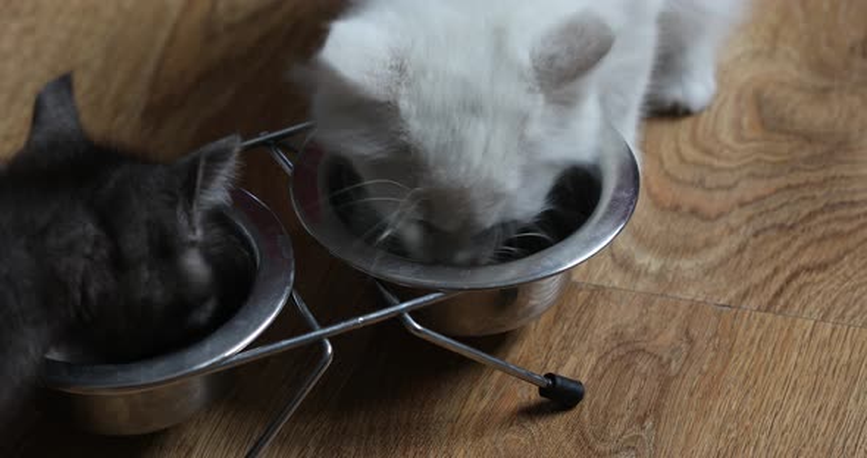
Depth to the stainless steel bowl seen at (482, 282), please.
About 0.551 meters from the camera.
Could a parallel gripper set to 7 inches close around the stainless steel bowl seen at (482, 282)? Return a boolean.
true
